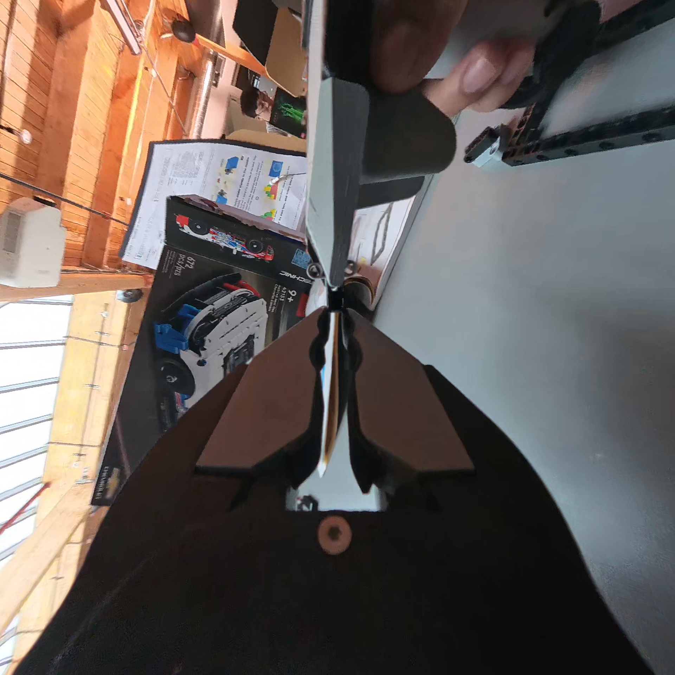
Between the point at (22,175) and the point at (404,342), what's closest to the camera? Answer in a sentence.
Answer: It looks like the point at (404,342) is nearer.
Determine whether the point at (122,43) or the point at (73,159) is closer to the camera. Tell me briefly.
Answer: Should be the point at (73,159).
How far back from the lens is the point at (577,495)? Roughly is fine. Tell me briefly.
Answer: Close to 0.1 m.
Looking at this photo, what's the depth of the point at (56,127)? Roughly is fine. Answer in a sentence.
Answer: It's about 3.3 m away.
